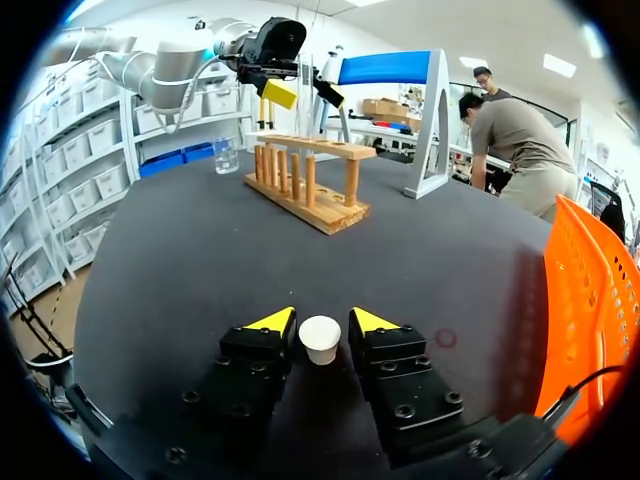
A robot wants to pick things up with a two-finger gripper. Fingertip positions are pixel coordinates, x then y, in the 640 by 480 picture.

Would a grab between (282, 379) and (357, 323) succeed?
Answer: Yes

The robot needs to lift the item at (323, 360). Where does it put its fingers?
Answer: [[281, 348], [357, 346]]

